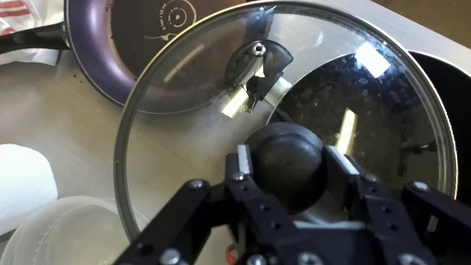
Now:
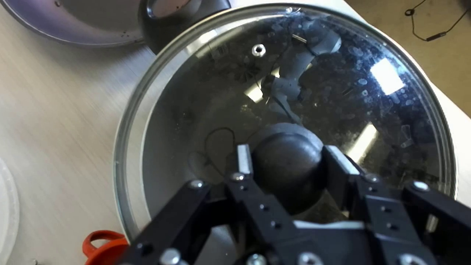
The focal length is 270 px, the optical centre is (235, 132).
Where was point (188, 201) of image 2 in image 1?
on the gripper
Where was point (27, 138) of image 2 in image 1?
[148, 187]
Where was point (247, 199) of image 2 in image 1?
on the gripper
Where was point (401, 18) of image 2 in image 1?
out of view
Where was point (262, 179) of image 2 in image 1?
moved
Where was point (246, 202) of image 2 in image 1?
on the gripper
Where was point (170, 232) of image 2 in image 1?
on the gripper
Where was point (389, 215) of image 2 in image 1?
on the gripper
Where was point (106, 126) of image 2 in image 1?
[204, 163]
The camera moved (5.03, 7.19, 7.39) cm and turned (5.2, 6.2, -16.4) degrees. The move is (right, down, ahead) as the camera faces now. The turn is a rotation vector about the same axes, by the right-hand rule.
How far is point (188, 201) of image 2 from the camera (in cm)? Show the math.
In image 1: it moves with the camera, so can't triangulate
Depth by eye ≈ 10.7 cm
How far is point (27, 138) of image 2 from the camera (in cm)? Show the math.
In image 1: (148, 187)
Lens distortion: small
Corrected for the turn = (148, 187) rotated by (-5.2, -6.2, 16.4) degrees = (96, 183)
Disparity in x = 96 - 27 = 69 px
Pixels from centre = 96 - 235 = -139 px
Depth = (focal length · move right - pixels from centre · move ahead) / disparity = (270 · 5.03 - (-139) · 7.39) / 69 = (1358.1 - (-1027.21)) / 69 = 2385.31 / 69 = 34.6 cm
